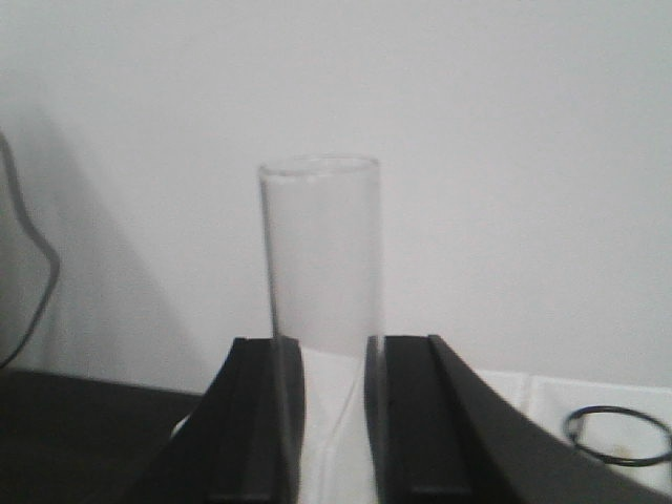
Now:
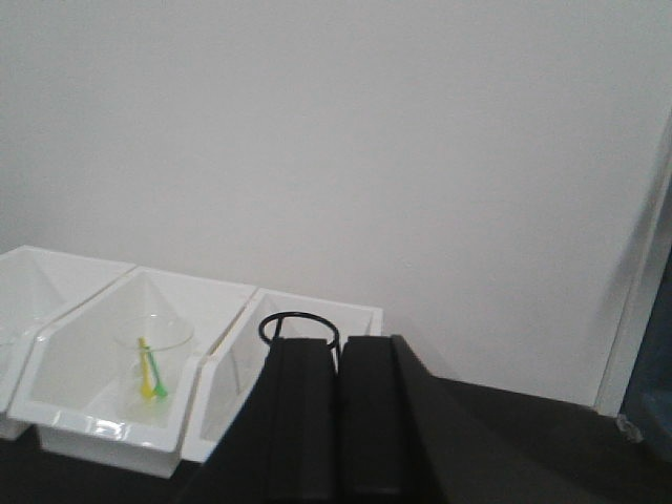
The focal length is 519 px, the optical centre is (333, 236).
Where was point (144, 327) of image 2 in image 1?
hidden
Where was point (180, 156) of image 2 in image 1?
[418, 249]
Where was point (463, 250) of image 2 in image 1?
out of view
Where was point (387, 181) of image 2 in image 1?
[665, 241]
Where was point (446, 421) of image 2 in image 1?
on the gripper
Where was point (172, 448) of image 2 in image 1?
out of view
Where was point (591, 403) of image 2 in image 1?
out of view
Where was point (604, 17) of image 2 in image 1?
out of view
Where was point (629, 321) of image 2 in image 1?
out of view
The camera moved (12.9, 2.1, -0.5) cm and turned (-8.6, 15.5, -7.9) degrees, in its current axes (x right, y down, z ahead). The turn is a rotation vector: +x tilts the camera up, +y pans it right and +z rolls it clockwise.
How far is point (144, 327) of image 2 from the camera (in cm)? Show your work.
Match in image 1: hidden, so can't triangulate
Depth ≈ 64.9 cm
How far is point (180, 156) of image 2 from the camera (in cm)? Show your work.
Match in image 1: (418, 249)
Lens distortion: small
With the camera's turn undone = (418, 249) rotated by (8.6, -15.5, 7.9) degrees = (280, 173)
Shift in x = 280 − 180 = 100 px
Pixels from centre = 280 − 333 = -53 px
Depth = (focal length × move right − pixels from centre × move ahead) / shift = (519 × 12.9 − (-53) × (-0.5)) / 100 = (6695.1 − 26.5) / 100 = 6668.6 / 100 = 66.7 cm
